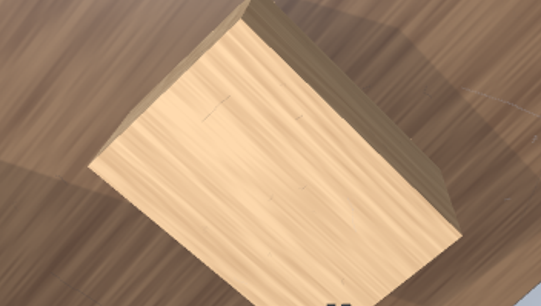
is the block at (280, 169) further away than 70 millimetres from cam
(yes/no) Answer: yes
How much more remote from the camera is the spot at (389, 102) than the spot at (192, 79)? (in millimetres) Answer in a sentence. Answer: The distance from the camera to the spot at (389, 102) exceeds that to the spot at (192, 79) by 32 millimetres.
How far does the camera sit from the spot at (108, 239)? (in millimetres) Answer in a sentence. Answer: From where the picture was taken, the spot at (108, 239) is about 189 millimetres away.
Give me the range from the camera to the spot at (194, 82). (in millimetres) Answer in a sentence. Answer: By my estimate, the spot at (194, 82) is 133 millimetres from the camera.
What's the range from the camera to the spot at (183, 228)? (in millimetres) Answer in a sentence. Answer: The spot at (183, 228) has a depth from the camera of 148 millimetres.
